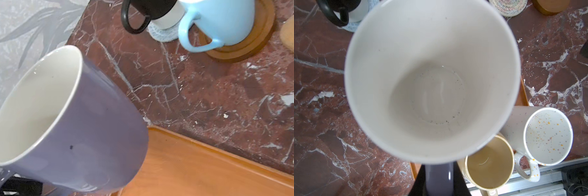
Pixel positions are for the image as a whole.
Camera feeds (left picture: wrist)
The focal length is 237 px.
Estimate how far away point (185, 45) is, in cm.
27.7
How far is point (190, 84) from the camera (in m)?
0.36
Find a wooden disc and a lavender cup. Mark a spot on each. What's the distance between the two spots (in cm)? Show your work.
Wooden disc: pixel (255, 41), depth ≈ 31.3 cm
Lavender cup: pixel (70, 127), depth ≈ 14.2 cm
Difference across the image ≈ 20.0 cm
Depth difference = 31.3 - 14.2 = 17.1 cm
Straight-line distance = sqrt(difference across the image^2 + depth difference^2) = sqrt(20.0^2 + 17.1^2) = 26.3 cm
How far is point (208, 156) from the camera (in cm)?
30.2
